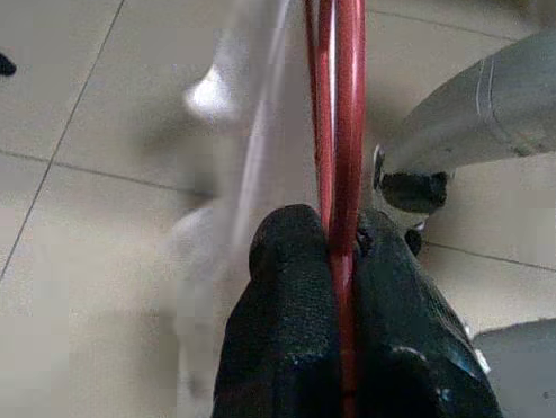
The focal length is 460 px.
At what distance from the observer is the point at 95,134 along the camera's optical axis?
91.8 centimetres

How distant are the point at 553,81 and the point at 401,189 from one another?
0.25 metres

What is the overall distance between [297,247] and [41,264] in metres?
0.88

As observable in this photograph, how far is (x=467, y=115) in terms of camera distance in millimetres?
404

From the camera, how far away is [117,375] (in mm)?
788

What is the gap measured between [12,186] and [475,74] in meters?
0.84

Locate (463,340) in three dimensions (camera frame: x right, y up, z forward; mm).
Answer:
(26, -18, 64)

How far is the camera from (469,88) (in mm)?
400

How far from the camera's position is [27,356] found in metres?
0.79

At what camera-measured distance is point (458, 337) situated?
0.06m

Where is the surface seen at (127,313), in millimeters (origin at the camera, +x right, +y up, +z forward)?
(-263, -183, 817)

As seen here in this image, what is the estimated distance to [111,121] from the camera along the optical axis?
3.048ft

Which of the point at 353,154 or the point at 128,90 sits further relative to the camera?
the point at 128,90

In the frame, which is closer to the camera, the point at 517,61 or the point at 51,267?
the point at 517,61

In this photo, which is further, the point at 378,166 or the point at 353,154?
the point at 378,166

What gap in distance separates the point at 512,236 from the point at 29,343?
2.990 ft

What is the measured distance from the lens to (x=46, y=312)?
2.654 ft
